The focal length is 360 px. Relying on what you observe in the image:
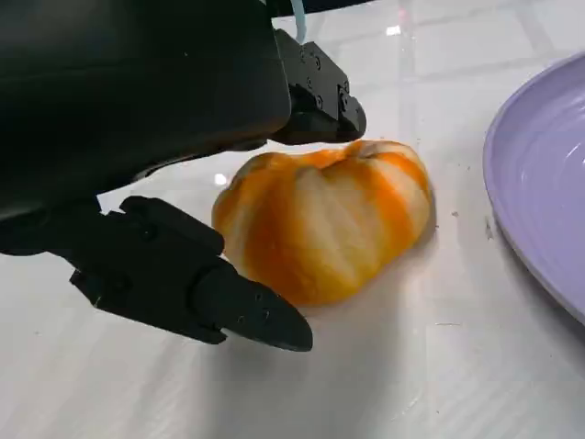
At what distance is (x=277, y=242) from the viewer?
14.2cm

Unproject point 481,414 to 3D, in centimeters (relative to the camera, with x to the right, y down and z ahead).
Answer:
(6.2, 6.5, 11.7)

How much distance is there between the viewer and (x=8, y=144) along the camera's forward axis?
0.051 metres

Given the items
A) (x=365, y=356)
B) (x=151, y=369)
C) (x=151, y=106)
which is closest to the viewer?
(x=151, y=106)

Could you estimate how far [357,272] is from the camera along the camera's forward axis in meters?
0.145

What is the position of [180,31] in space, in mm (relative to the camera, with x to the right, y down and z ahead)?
(-21, -35, 67)

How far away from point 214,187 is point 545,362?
20.1 centimetres

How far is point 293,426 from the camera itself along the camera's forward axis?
13.3cm

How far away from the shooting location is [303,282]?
0.465 ft

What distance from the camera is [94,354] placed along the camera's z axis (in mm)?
185

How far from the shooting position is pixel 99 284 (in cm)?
7.8

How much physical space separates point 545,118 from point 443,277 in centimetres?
10.1

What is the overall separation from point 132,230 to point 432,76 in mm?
246

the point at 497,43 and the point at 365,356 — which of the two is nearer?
the point at 365,356

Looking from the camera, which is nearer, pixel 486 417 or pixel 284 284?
pixel 486 417

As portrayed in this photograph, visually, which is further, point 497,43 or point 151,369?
point 497,43

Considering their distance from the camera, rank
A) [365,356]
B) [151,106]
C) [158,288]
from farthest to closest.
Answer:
[365,356] > [158,288] > [151,106]

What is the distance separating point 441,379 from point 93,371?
161 mm

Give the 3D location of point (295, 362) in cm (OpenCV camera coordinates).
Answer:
(0.1, 5.9, 14.9)

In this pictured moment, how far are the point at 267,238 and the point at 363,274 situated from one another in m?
0.041

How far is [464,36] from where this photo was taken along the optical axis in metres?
0.280

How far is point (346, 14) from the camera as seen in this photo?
0.385 m
